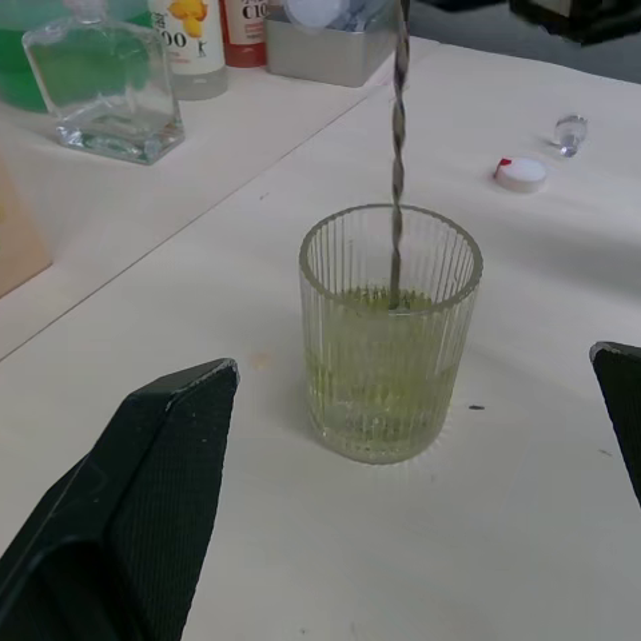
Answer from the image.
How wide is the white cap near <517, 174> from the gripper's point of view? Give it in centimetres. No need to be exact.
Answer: Something like 4 cm.
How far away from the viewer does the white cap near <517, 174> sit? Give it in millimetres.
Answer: I'd say 406 mm.
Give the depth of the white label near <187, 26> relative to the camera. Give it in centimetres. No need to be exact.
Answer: 46 cm or so.
